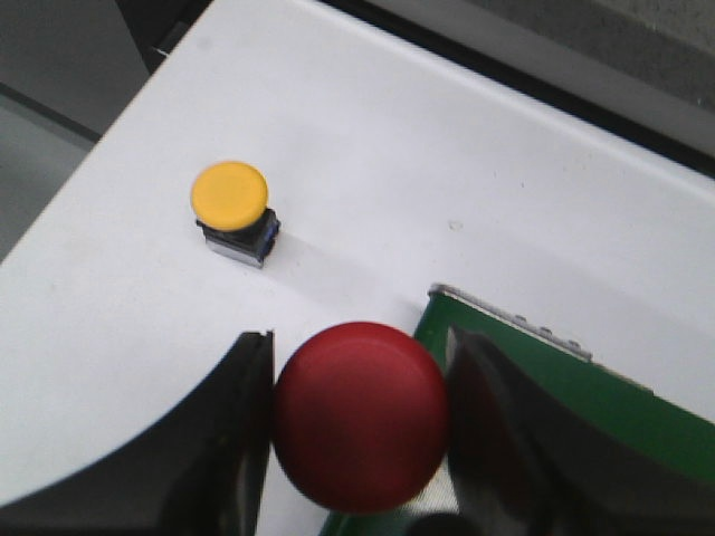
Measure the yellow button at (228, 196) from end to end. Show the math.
True size ≈ 3.7 cm
Endpoints: (191, 196), (267, 196)
Size in the image = 267 - 191 = 76 px
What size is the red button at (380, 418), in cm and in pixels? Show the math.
True size ≈ 3.5 cm
Endpoints: (275, 418), (447, 418)
Size in the image = 447 - 275 = 172 px
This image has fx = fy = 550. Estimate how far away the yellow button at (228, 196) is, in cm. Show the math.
Distance from the camera = focal length · true size / size in the image = 550 · 3.7 / 76 = 26.8 cm
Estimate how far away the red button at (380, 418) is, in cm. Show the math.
Distance from the camera = focal length · true size / size in the image = 550 · 3.5 / 172 = 11.2 cm
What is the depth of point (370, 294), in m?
0.336
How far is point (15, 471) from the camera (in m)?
0.294
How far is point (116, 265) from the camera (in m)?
0.333
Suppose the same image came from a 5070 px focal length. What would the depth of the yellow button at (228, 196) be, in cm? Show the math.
Distance from the camera = focal length · true size / size in the image = 5070 · 3.7 / 76 = 246.8 cm
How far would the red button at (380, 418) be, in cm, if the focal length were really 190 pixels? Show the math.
Distance from the camera = focal length · true size / size in the image = 190 · 3.5 / 172 = 3.9 cm
